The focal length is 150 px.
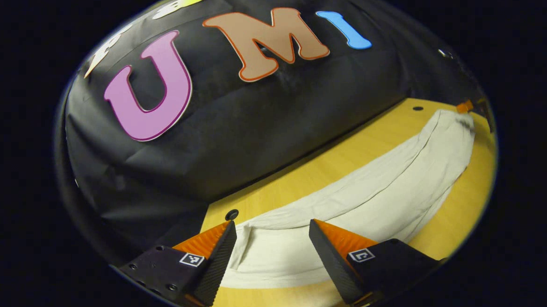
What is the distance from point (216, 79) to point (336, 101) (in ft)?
1.28

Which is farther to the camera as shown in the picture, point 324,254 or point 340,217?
point 340,217

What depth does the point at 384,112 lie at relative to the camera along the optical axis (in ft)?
1.71

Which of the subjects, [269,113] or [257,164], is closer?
[269,113]

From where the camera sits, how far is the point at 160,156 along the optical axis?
1.206 feet

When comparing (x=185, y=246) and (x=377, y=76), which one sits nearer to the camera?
(x=185, y=246)

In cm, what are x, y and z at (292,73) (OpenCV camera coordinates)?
(5.6, -27.0, 38.6)

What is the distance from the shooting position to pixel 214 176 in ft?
1.55

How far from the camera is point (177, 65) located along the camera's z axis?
276 millimetres

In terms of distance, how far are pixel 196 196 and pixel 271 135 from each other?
1.233ft

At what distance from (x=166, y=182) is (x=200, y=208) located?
19.0 cm

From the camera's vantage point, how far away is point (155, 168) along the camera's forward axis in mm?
374

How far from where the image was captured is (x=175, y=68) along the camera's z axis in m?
0.28

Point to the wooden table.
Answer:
[465,209]

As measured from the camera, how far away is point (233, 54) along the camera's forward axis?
31.1cm

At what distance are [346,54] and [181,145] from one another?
0.66 meters

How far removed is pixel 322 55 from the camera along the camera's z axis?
374mm

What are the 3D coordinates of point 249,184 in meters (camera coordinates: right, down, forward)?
(-0.090, 0.132, 0.544)
